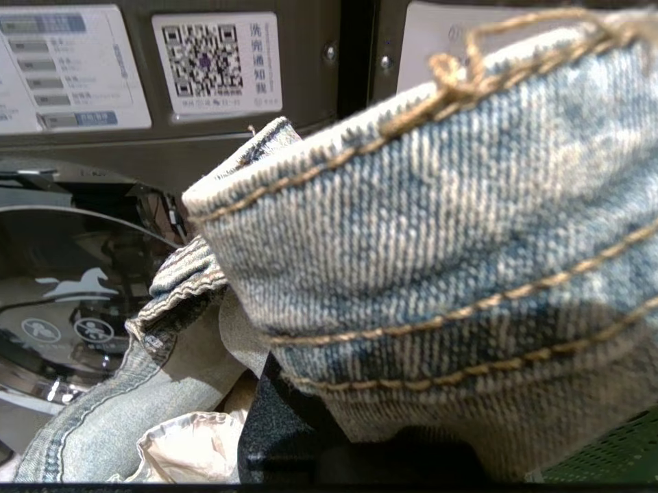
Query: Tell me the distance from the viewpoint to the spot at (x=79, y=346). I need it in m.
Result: 0.641 m
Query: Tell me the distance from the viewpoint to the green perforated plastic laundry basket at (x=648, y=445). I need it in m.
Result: 0.905 m
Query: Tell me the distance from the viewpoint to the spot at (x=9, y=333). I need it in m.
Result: 0.613 m
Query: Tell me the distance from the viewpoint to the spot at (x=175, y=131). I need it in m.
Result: 0.414 m
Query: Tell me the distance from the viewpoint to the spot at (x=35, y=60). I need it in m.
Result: 0.353 m
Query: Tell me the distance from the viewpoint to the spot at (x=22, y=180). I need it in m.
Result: 0.439 m
